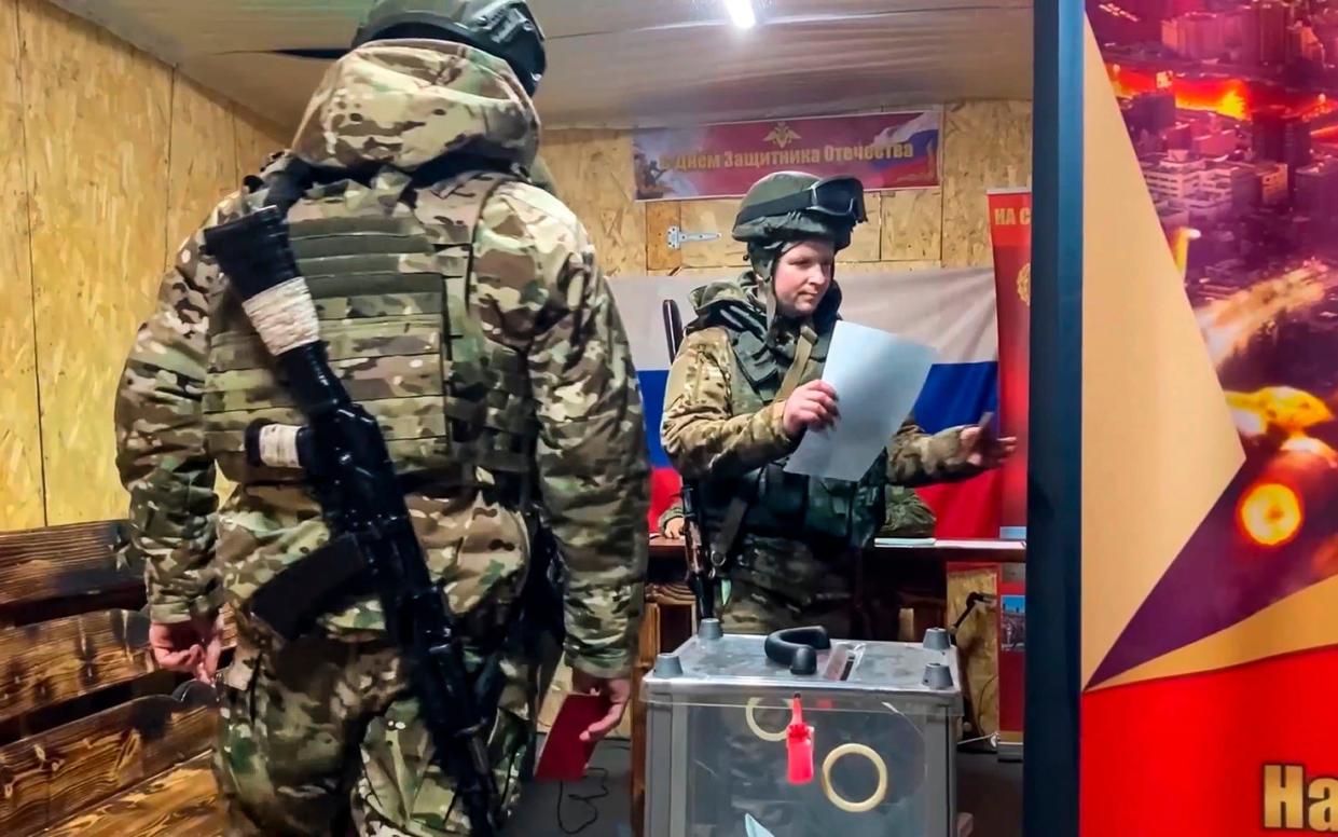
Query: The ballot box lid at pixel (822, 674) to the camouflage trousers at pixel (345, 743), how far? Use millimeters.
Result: It comes to 680 mm.
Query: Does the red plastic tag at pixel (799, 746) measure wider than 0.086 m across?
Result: no
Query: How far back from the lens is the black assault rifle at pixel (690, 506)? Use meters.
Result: Approximately 3.233 m.
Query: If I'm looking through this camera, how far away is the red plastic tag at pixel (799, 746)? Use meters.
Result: Close to 2.146 m.
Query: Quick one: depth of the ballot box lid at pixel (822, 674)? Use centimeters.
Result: It's roughly 225.3 cm from the lens.
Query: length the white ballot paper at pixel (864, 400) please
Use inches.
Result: Looks like 10.9 in.
